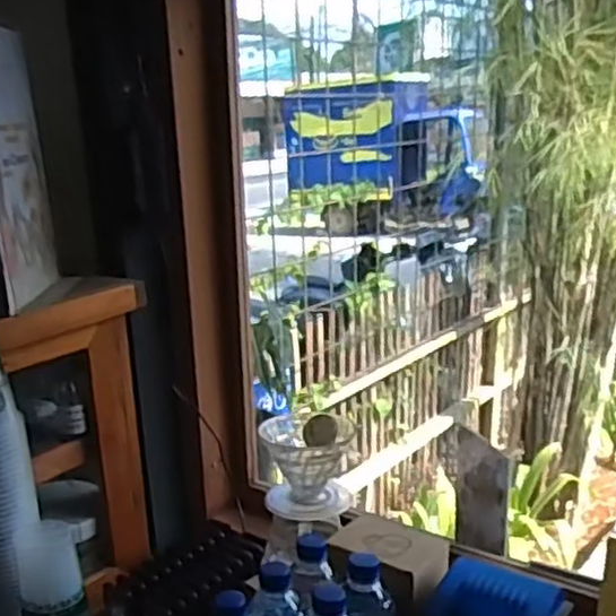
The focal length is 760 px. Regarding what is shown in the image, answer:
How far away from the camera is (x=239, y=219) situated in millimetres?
1105

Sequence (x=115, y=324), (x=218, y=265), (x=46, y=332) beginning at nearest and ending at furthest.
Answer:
(x=46, y=332) → (x=115, y=324) → (x=218, y=265)

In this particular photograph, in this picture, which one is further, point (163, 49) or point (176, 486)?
point (176, 486)

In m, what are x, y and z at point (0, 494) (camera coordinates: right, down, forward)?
(-0.309, 0.186, 0.726)

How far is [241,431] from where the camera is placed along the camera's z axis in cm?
115.9

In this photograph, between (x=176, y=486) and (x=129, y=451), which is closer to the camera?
(x=129, y=451)

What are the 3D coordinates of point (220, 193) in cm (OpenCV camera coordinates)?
(-12.2, -15.2, 107.7)

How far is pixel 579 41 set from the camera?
7.807 feet

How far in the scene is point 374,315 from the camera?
279.2 centimetres

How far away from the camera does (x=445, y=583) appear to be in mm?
754

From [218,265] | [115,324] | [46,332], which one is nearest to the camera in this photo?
[46,332]

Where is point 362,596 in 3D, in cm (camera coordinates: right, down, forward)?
(5.4, 28.7, 73.0)

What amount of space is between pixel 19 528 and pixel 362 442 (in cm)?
213.5

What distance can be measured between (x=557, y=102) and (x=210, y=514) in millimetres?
1805

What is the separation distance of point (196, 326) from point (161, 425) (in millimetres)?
154

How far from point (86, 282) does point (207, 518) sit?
0.419 m

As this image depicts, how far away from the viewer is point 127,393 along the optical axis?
100.0 cm

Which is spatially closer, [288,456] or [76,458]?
[288,456]

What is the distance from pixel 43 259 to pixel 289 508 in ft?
1.407

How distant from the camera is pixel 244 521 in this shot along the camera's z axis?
3.409 feet

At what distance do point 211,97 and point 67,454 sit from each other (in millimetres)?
509

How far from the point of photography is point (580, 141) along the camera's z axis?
2.455 metres

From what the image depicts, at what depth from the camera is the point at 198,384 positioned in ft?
3.617
